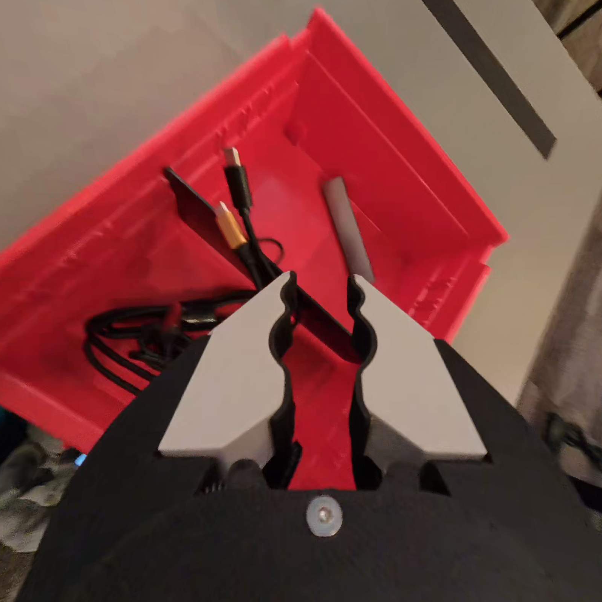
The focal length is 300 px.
**Question:** Distance of the spot at 319,313 from the lens? In centimetres, please.
**Answer:** 20.4

**Question:** What's the length of the vector from the spot at 531,153 to the spot at 319,313? In centimetres, please.
**Answer:** 42.5

**Question:** Please tell me the depth of the spot at 522,444 as seen from the camera. In centimetres, please.
**Answer:** 6.1

**Question:** If you stretched a string from the spot at 304,14 straight to the spot at 305,392, how long would it be? In centimetres, please.
**Answer:** 37.4

**Question:** Is the spot at 531,153 set back farther from the camera than the spot at 578,539? True or false?
**Answer:** true

**Question:** What's the depth to the spot at 305,392? In centimetres, please.
**Answer:** 27.2

**Question:** How far into the scene is the spot at 32,76, counting from the camera? In centimetres, please.
**Answer:** 23.9

